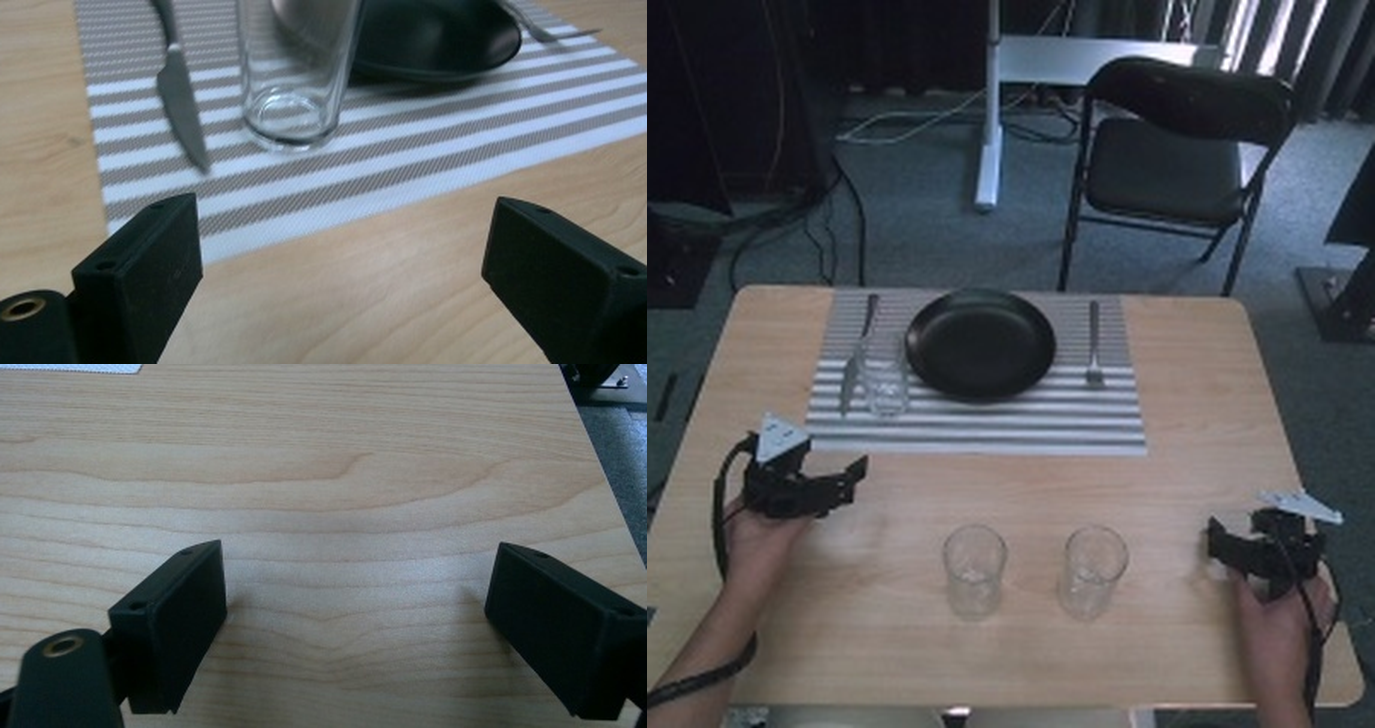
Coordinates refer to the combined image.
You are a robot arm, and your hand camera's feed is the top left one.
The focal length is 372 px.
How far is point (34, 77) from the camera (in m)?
0.233
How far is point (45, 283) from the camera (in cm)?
15.1
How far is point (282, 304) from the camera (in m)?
0.156
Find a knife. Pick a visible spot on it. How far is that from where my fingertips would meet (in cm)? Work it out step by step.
Where the fingertips would meet: at (340, 229), depth: about 11.4 cm
Knife: at (180, 96), depth: about 22.9 cm
Ahead = object depth - fingertip depth = 22.9 - 11.4 = 11.5 cm
Right of the fingertips: about -9.0 cm
Down from the fingertips: about -7.5 cm
Distance = sqrt(ahead^2 + right^2 + down^2) = sqrt(11.5^2 + (-9.0)^2 + (-7.5)^2) = 16.4 cm
